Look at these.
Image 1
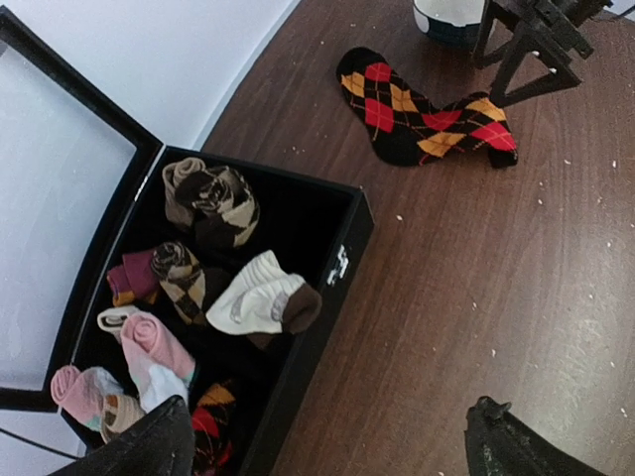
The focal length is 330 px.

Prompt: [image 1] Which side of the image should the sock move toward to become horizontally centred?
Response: left

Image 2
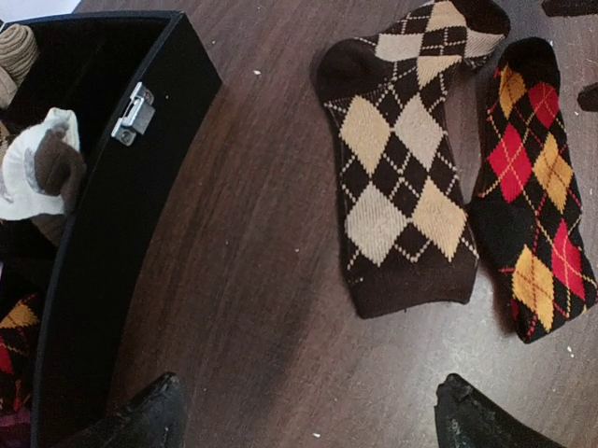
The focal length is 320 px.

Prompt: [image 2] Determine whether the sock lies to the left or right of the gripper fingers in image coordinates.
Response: right

